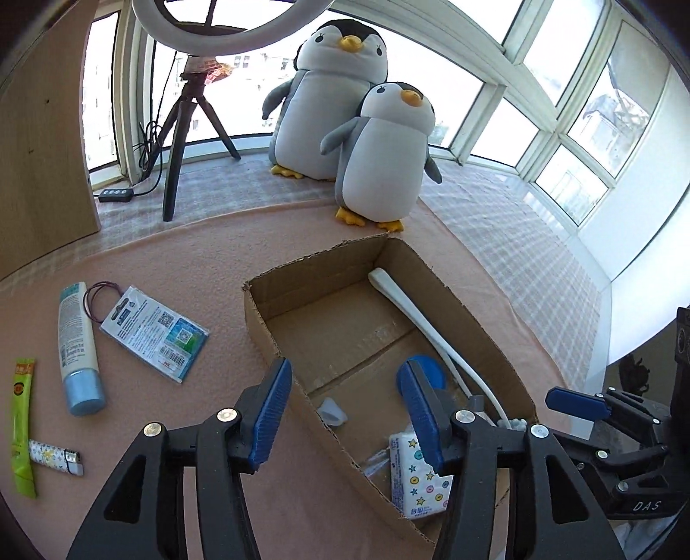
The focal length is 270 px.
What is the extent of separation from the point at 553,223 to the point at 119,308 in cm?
132.1

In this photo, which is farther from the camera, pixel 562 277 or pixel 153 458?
pixel 562 277

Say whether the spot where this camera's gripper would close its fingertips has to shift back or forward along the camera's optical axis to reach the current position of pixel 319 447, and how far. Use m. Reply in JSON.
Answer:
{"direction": "forward", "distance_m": 0.059}

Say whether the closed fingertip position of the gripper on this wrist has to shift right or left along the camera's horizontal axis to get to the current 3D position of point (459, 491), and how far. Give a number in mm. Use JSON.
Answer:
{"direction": "right", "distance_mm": 28}

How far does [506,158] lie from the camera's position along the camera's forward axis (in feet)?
3.30

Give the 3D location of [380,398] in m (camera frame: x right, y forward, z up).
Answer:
(0.031, 0.228, -0.095)

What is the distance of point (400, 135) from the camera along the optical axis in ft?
0.94

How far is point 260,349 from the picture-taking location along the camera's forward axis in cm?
21.2

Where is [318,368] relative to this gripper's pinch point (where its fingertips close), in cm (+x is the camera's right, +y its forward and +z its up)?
(-2.4, 9.7, -3.0)

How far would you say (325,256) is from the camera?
9.15 inches

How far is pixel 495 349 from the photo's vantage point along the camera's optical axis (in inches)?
8.88

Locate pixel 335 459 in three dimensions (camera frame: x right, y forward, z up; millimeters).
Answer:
(-8, 171, -124)

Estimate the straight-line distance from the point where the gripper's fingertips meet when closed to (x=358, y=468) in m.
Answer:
0.07

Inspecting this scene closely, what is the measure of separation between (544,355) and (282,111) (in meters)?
0.58

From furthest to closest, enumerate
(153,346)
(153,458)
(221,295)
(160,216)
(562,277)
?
(562,277)
(160,216)
(221,295)
(153,346)
(153,458)

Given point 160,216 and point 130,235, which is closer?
point 130,235

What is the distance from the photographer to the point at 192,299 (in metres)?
0.23

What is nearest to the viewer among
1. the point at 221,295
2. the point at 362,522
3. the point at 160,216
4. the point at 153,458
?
the point at 153,458

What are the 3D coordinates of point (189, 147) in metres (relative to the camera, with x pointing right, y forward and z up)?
(-0.283, 0.364, 0.265)

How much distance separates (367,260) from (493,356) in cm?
16.6

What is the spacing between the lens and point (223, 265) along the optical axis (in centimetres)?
26.7

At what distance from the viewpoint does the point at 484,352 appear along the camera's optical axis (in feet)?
0.77

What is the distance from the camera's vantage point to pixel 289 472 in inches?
6.74

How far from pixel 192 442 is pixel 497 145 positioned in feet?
4.20

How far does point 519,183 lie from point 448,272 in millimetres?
1047

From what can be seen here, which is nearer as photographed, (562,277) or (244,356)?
(244,356)

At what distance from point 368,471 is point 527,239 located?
686 mm
